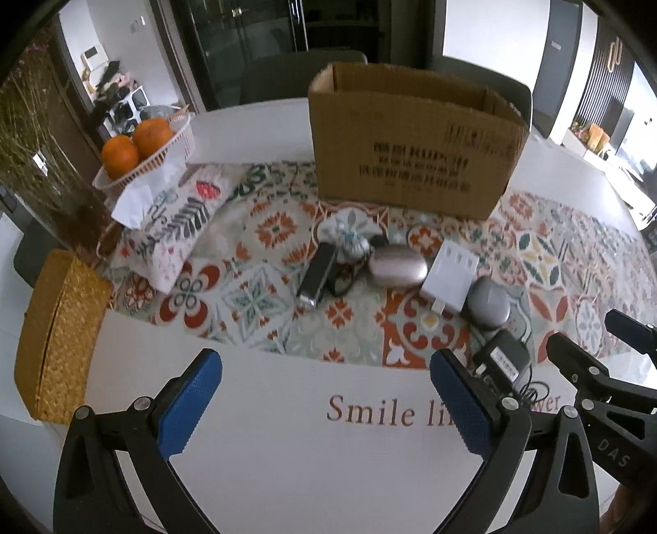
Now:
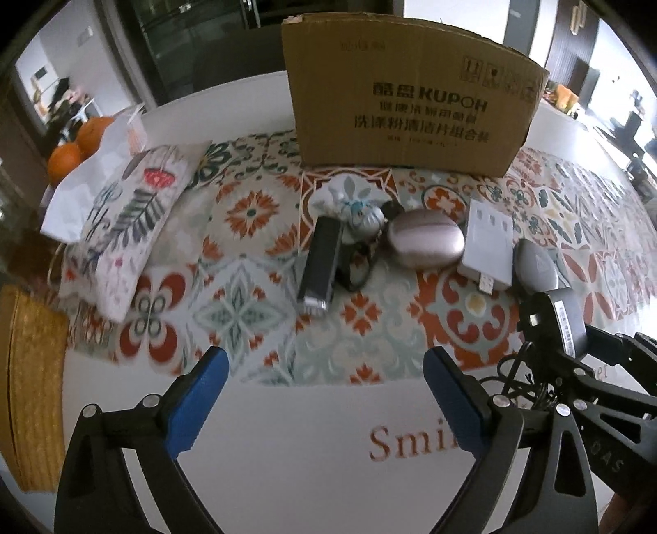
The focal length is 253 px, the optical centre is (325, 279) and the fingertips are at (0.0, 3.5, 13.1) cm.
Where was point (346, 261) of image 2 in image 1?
[334, 275]
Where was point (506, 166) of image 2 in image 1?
[488, 211]
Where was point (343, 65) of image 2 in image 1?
[352, 127]
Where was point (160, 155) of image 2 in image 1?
[210, 171]
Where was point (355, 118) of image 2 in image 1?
[360, 167]
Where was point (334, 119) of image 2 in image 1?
[345, 166]
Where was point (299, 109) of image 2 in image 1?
[318, 156]
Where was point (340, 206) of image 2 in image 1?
[339, 235]
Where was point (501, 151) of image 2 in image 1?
[481, 200]
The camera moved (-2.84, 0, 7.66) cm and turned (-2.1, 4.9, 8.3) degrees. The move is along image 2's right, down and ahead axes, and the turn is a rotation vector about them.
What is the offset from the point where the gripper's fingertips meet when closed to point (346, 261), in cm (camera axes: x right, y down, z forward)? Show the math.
In image 1: (334, 275)
Lens distortion: small
Corrected for the turn = (334, 275) rotated by (2.1, -4.9, -8.3) degrees = (311, 266)
Shift in x = 311 - 346 = -35 px
Pixels from centre = 311 - 325 = -14 px
Depth = (focal length × move right - pixels from centre × move ahead) / shift = (253 × (-2.84) - (-14) × 7.66) / (-35) = (-718.52 - (-107.24)) / (-35) = -611.28 / (-35) = 17.5 cm
Right of the camera = (x - centre x) × depth / focal length = (346 - 325) × 17.5 / 253 = 1.5 cm
Down from the camera = (y - centre y) × depth / focal length = (261 - 279) × 17.5 / 253 = -1.2 cm
From the fingertips = (right, down, depth) - fingertips = (1.5, -1.2, 17.5) - (0.0, 3.5, 13.1) = (1.5, -4.7, 4.4) cm
Between the fingers? no
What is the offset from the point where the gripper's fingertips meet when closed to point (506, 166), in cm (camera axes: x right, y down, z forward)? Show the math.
In image 1: (488, 211)
Lens distortion: too large to triangulate
Depth by eye ≈ 20.5 cm
Right of the camera ≈ 19.9 cm
Down from the camera ≈ -12.5 cm
From the fingertips = (right, down, depth) - fingertips = (19.9, -12.5, 20.5) - (0.0, 3.5, 13.1) = (19.9, -16.0, 7.4) cm
Between the fingers? no
